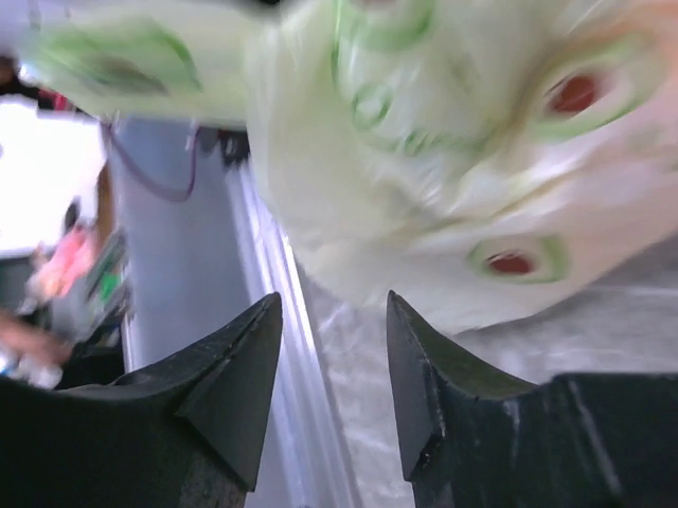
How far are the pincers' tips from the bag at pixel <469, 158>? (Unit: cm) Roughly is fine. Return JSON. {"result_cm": 8}
